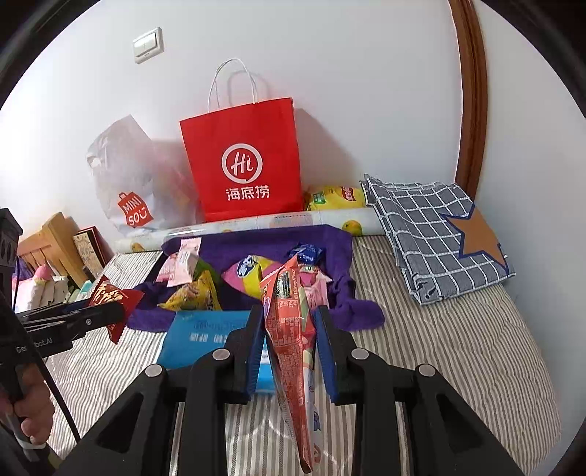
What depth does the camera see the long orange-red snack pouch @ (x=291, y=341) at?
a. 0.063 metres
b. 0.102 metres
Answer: b
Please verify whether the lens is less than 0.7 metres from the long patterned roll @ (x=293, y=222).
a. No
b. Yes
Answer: b
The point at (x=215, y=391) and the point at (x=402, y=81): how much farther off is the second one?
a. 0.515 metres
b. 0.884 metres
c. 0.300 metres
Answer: c
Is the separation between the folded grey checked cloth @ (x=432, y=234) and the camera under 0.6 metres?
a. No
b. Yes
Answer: b
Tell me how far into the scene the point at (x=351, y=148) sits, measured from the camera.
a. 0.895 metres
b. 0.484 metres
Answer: b
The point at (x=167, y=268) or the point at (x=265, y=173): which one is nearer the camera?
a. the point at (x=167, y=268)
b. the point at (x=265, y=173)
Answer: a
